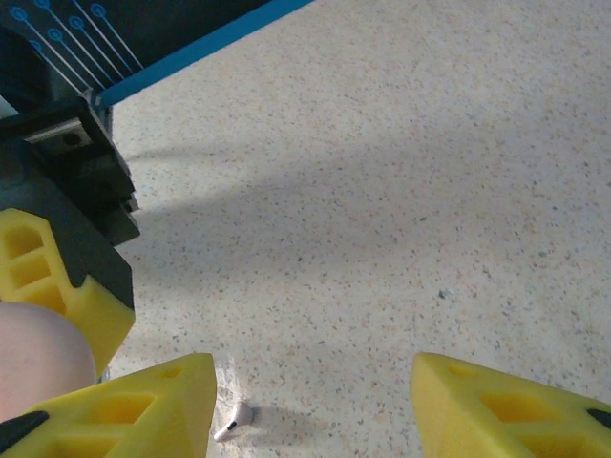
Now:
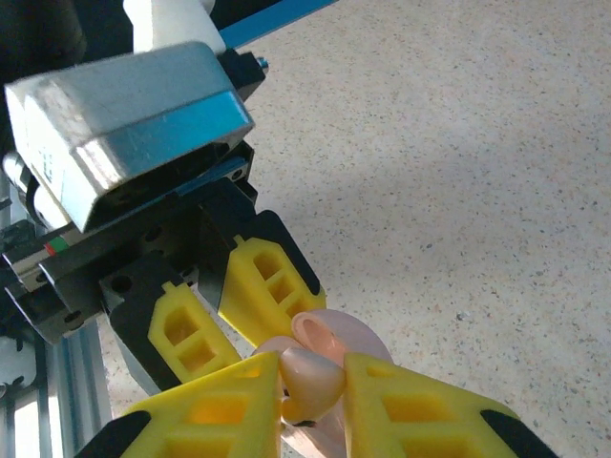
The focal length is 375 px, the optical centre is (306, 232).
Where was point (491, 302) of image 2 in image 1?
[480, 282]
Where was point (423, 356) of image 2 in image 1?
[395, 331]
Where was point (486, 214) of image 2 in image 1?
[492, 187]
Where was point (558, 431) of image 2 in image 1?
hidden
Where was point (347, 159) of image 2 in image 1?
[354, 129]
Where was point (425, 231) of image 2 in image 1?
[421, 203]
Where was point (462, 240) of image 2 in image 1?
[460, 215]
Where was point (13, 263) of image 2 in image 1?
moved
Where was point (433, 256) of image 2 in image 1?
[426, 229]
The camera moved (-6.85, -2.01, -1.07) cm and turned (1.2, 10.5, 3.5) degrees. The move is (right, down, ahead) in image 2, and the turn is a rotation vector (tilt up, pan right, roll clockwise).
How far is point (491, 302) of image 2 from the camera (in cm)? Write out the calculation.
Same point in image 1: (480, 282)
Lens distortion: small
With the camera's turn undone = (480, 282) rotated by (-1.2, -10.5, -3.5) degrees = (405, 279)
Parallax in x = 405 − 491 = -86 px
Pixels from centre = 405 − 306 = 99 px
Depth = (focal length × move right − pixels from centre × move ahead) ÷ parallax = (375 × (-6.85) − 99 × (-1.07)) ÷ (-86) = (-2568.75 − (-105.93)) ÷ (-86) = -2462.82 ÷ (-86) = 28.6 cm
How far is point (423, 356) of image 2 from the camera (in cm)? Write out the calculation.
Same point in image 1: (395, 331)
Lens distortion: small
With the camera's turn undone = (395, 331) rotated by (-1.2, -10.5, -3.5) degrees = (331, 333)
Parallax in x = 331 − 423 = -92 px
Pixels from centre = 331 − 306 = 25 px
Depth = (focal length × move right − pixels from centre × move ahead) ÷ parallax = (375 × (-6.85) − 25 × (-1.07)) ÷ (-92) = (-2568.75 − (-26.75)) ÷ (-92) = -2542 ÷ (-92) = 27.6 cm
